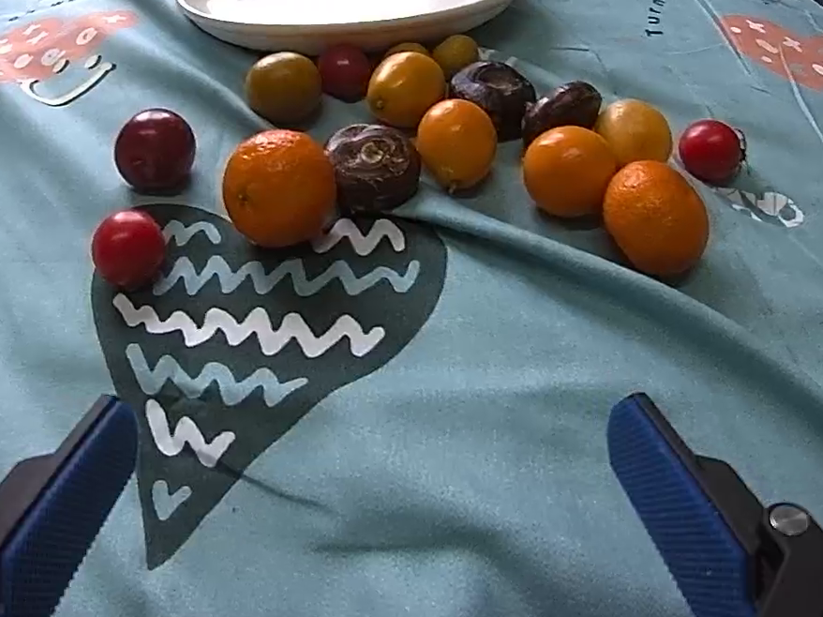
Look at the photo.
Input: As a diptych made by cutting this image in two, which panel omits the small red tomato at 128,245, right or left?
Output: Right.
Input: If this photo were rotated 90 degrees counterclockwise, would the large orange at 279,173 end up nearer the top or bottom?
Output: Bottom.
Input: If you had to point to where the large orange at 279,173 is, would you point right or left of centre?
Output: Left.
